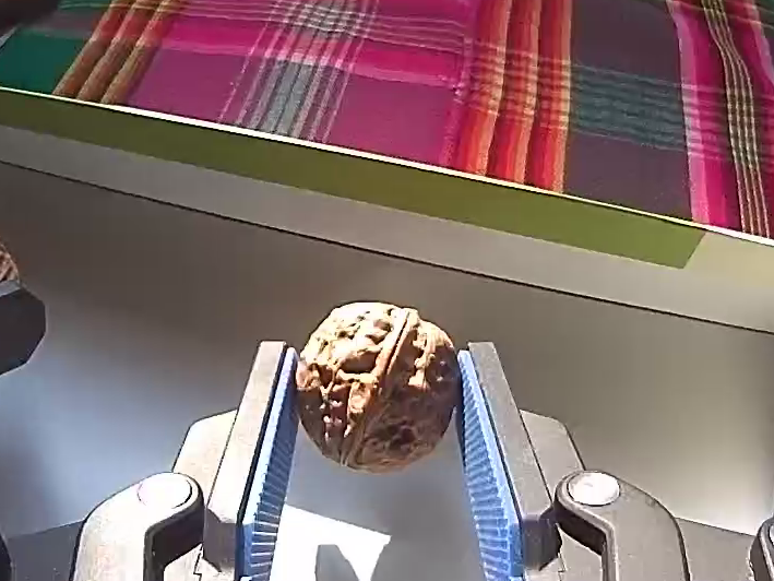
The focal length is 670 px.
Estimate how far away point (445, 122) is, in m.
0.185
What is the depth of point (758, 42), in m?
0.206
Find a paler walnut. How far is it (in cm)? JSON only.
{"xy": [376, 386], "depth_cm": 10.6}
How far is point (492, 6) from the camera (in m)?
0.215
